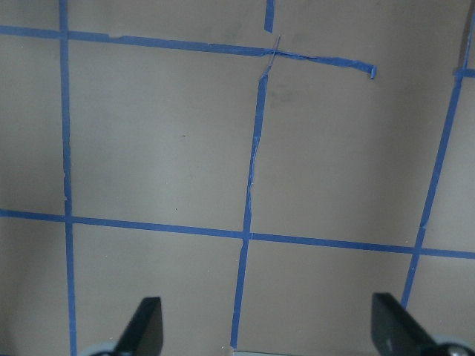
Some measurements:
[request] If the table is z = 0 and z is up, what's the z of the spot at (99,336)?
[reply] 0.0 cm
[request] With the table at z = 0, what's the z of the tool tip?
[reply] 30.4 cm
